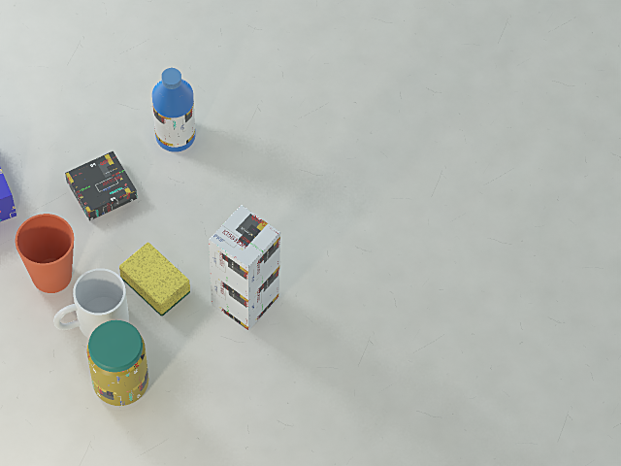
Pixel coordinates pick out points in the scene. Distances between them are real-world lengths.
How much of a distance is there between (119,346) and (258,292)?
224mm

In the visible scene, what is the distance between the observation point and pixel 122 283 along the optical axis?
2789 mm

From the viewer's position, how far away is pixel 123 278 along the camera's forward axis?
288.3 centimetres

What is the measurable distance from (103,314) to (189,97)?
1.211 ft

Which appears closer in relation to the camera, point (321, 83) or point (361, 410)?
point (361, 410)

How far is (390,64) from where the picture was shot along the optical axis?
121.74 inches

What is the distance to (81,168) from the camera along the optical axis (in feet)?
9.687

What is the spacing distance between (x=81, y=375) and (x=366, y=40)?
73.4 cm

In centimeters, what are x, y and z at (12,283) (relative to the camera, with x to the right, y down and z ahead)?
(-44.7, 7.6, 288.6)

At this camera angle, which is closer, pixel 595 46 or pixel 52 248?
pixel 52 248

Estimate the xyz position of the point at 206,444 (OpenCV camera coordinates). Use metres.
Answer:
(-0.150, 0.304, 2.771)

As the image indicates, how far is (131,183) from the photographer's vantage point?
115.85 inches

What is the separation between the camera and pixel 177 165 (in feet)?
9.817

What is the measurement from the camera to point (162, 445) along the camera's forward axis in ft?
9.084

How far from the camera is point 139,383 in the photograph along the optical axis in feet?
9.041

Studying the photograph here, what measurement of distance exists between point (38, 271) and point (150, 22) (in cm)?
52.7
